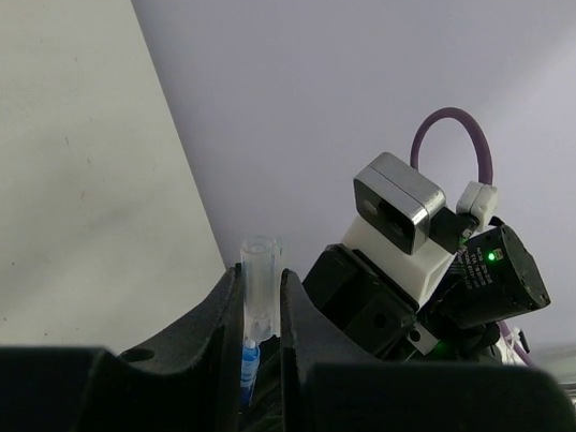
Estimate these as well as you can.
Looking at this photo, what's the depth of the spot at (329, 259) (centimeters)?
about 23.0 centimeters
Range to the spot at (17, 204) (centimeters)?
about 38.8 centimeters
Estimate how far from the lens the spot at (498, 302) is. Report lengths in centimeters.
about 25.9 centimeters
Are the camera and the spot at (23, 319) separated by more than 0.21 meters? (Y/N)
Y
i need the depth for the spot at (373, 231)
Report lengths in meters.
about 0.239 meters
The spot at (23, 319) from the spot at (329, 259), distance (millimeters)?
about 302 millimeters
